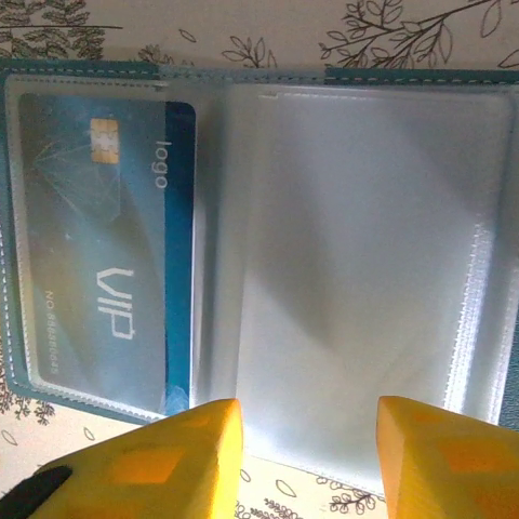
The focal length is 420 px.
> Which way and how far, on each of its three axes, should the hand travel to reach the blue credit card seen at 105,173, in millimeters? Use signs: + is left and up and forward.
(54, 45, 43)
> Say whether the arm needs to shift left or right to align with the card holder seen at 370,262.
right
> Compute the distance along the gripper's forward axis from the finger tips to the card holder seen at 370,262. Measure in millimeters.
19
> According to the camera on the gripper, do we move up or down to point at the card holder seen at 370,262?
up
